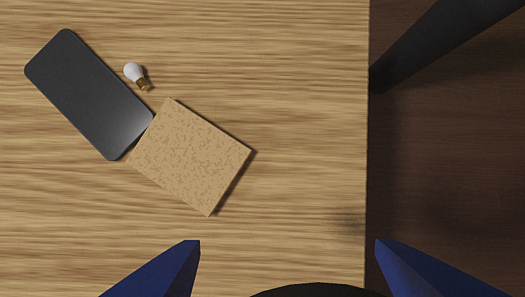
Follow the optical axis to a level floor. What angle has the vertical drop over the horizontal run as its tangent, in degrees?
87°
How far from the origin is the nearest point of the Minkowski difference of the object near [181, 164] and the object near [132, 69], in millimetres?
29 mm
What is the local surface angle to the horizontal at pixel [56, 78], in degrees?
0°
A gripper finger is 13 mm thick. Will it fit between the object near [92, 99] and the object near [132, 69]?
no
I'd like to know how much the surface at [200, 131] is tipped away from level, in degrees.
0°
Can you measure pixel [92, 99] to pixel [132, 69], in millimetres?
62 mm
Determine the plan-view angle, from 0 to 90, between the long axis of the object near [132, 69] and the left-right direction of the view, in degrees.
54°
